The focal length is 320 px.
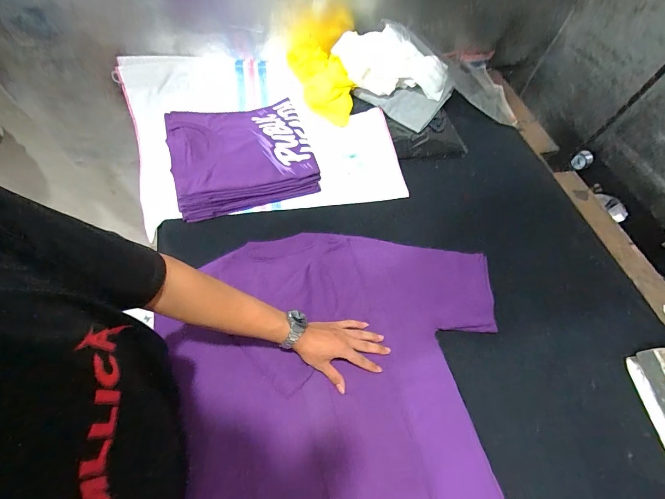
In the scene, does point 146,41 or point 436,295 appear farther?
point 146,41

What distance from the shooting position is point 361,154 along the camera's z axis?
2.833 feet

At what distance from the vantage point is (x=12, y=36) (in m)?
0.741

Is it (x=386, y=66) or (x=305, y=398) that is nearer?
(x=305, y=398)

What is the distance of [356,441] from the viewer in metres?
0.547

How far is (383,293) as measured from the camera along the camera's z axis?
0.671 meters

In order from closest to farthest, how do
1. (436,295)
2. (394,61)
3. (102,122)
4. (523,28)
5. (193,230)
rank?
(436,295), (193,230), (394,61), (102,122), (523,28)

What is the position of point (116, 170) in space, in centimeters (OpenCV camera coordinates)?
(-71.8, -26.2, 105.7)

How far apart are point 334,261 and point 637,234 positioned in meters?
0.981

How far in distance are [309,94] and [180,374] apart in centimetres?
80.4

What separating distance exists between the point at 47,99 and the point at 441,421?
1.235m

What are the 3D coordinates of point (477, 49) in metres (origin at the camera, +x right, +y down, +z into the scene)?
(0.495, -0.684, 1.090)

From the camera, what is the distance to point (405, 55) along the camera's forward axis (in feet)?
2.733

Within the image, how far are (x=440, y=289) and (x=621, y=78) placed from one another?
89.3 cm

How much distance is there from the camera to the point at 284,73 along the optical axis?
3.208ft

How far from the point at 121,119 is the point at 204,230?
0.514 meters

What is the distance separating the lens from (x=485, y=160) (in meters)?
0.898

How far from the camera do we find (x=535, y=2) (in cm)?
103.8

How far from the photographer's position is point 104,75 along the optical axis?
84.5 cm

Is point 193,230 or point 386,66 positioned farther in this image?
point 386,66

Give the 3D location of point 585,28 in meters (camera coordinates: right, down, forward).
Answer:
(0.821, -0.716, 1.034)

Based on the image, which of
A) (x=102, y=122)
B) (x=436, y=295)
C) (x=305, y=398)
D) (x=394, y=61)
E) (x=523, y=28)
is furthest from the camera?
(x=523, y=28)

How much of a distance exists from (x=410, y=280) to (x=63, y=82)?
1022mm
